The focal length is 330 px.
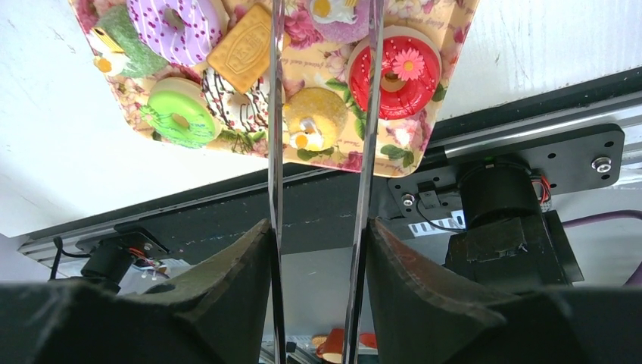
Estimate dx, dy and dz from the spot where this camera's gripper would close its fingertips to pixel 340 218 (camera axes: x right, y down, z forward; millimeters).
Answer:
(25, 24, 266)

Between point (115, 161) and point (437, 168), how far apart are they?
38.7 cm

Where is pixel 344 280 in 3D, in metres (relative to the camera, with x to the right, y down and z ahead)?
(0.037, 0.157, 0.538)

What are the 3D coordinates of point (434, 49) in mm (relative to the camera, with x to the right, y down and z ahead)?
(79, -94, 226)

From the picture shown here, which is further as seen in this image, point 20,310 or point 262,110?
point 262,110

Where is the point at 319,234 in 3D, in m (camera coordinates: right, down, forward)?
(-0.003, 0.068, 0.449)

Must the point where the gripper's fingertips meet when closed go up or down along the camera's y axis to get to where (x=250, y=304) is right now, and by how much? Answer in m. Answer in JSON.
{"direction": "down", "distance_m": 0.017}

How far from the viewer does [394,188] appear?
352 millimetres

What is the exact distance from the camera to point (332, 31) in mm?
214

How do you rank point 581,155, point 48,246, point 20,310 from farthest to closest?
point 48,246
point 581,155
point 20,310

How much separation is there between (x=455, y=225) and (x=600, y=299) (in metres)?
0.32

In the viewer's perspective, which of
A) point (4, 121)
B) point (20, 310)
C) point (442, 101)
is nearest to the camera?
point (20, 310)

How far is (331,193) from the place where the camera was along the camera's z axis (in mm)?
386

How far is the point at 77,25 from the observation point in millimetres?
281

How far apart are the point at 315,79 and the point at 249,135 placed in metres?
0.10

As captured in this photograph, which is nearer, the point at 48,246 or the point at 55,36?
the point at 55,36

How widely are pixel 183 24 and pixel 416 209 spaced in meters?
0.28

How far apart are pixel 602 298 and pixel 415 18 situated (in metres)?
0.23

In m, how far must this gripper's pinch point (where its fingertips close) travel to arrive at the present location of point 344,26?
0.14

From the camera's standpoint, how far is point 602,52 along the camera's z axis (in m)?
0.23

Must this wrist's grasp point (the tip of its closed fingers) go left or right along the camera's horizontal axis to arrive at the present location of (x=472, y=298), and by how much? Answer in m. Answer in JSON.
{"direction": "right", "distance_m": 0.029}

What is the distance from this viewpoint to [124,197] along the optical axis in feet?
1.54

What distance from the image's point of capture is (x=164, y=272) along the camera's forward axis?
0.64 m

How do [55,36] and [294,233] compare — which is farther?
[294,233]

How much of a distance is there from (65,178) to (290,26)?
1.373 ft

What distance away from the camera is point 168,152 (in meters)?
0.38

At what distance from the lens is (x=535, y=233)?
0.25 metres
